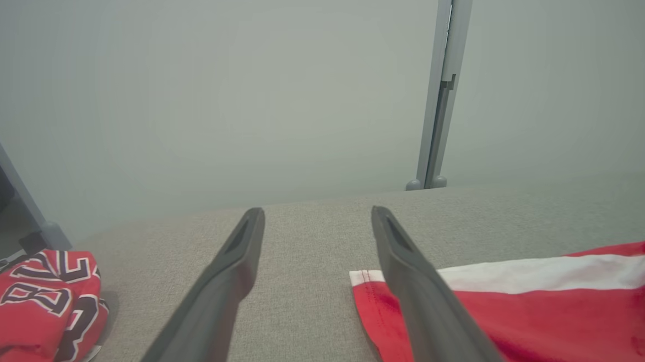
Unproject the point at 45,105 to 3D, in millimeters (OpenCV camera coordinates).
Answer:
(-569, -156, 538)

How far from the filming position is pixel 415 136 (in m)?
0.683

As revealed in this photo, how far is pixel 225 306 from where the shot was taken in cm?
6.6

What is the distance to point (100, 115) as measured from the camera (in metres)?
0.563

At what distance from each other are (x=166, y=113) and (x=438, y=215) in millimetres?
568

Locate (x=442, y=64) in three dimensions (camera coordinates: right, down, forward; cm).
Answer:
(27.3, -26.4, 62.3)

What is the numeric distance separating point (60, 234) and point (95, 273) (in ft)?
2.155

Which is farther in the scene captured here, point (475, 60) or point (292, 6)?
point (475, 60)

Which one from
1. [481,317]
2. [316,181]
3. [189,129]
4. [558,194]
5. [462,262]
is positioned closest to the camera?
[481,317]

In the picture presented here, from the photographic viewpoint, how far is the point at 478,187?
1.419ft

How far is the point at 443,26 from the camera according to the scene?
0.583 m

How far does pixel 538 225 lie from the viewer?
31.9cm

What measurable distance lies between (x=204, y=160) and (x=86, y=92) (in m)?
0.260

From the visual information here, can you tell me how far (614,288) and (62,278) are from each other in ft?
1.506

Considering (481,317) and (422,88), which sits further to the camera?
(422,88)

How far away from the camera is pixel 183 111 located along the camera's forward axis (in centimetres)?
58.4

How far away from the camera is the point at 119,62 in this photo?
1.732 ft

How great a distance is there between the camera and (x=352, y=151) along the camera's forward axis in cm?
67.7

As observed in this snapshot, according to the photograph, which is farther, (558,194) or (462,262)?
(558,194)

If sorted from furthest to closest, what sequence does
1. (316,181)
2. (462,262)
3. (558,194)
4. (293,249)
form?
(316,181)
(558,194)
(293,249)
(462,262)

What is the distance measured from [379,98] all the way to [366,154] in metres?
0.137

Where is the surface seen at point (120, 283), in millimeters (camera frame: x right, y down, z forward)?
(-218, 110, 280)

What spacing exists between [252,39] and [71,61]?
353mm
